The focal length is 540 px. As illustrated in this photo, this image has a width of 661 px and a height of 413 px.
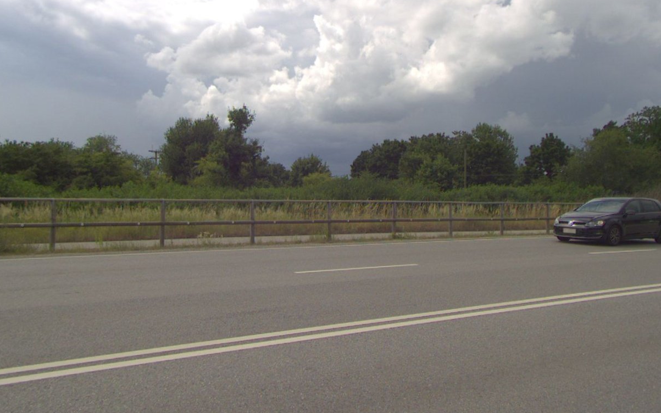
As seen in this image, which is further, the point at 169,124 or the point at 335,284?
the point at 169,124

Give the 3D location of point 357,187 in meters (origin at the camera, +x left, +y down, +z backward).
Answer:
(-1.38, -1.04, -29.82)

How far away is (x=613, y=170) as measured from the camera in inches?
1632

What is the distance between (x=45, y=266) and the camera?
29.4 feet

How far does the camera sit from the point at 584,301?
7678mm

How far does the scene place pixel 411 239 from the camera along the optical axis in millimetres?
15607

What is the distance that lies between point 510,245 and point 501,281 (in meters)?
6.02

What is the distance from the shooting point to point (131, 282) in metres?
7.85

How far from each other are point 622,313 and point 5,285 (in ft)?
27.0

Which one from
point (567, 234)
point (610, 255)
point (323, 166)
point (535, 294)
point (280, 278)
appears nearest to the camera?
point (535, 294)

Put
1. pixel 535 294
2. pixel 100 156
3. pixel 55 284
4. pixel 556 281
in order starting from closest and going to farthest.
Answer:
pixel 55 284 < pixel 535 294 < pixel 556 281 < pixel 100 156

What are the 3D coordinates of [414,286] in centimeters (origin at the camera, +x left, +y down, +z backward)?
(-121, 114, -825)

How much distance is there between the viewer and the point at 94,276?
820cm

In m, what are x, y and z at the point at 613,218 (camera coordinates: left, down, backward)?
(-8.65, 0.34, -17.72)

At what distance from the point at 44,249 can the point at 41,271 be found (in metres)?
2.71

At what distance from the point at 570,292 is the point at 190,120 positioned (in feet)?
184

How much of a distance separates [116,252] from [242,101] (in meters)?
31.3

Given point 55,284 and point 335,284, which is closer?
point 55,284

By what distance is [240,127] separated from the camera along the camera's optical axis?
4174cm

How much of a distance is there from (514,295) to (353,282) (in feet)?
7.63

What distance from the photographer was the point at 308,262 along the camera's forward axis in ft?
34.4

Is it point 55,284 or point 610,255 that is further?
point 610,255

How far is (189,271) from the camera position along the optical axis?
8.98 m
